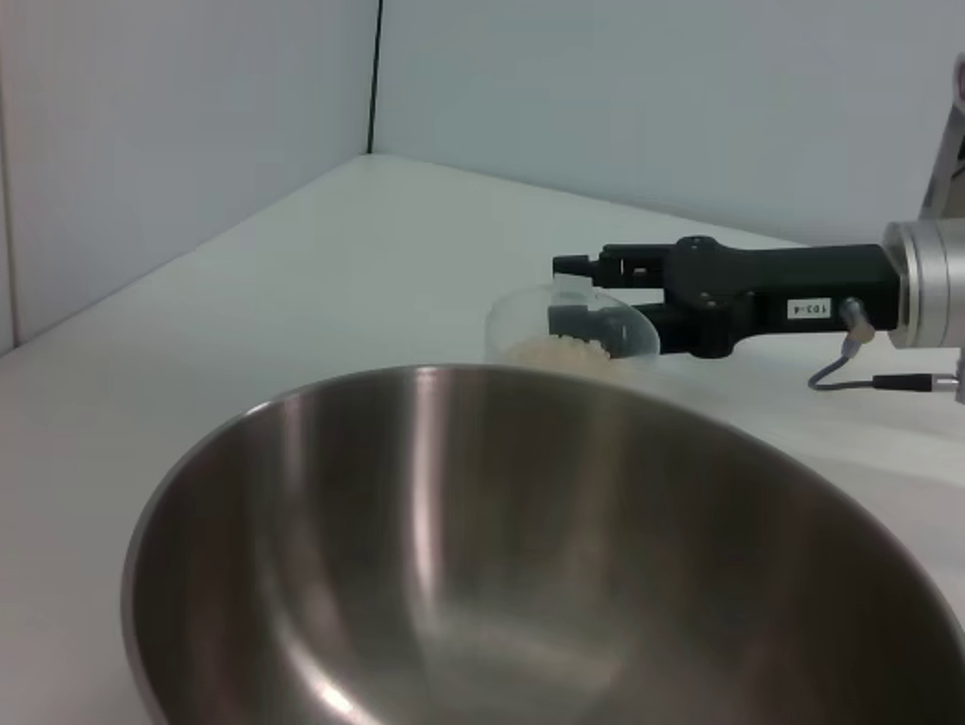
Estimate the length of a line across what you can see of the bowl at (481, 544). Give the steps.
Real size: about 21.6 cm
Edge pixels: (132, 545), (897, 545)
Size in the image = 897 - 132 = 765 px
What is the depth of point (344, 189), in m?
0.820
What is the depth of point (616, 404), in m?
0.392
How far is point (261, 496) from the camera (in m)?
0.363
